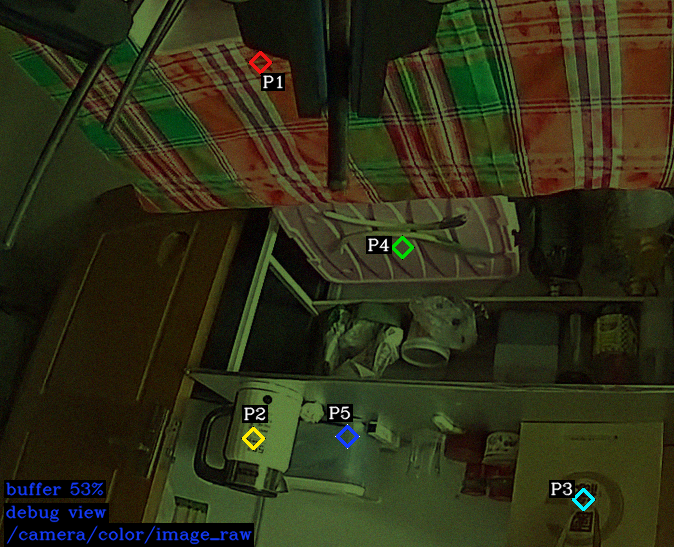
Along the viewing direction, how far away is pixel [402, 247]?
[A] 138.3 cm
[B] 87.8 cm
[A]
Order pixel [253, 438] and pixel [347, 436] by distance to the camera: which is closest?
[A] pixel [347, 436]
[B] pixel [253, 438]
[B]
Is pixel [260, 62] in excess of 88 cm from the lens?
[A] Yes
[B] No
[B]
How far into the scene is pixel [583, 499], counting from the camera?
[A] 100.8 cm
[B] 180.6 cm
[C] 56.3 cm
[A]
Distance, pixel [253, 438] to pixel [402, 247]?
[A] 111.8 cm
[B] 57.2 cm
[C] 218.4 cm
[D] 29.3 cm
[B]
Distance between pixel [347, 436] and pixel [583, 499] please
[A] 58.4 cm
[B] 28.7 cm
[A]
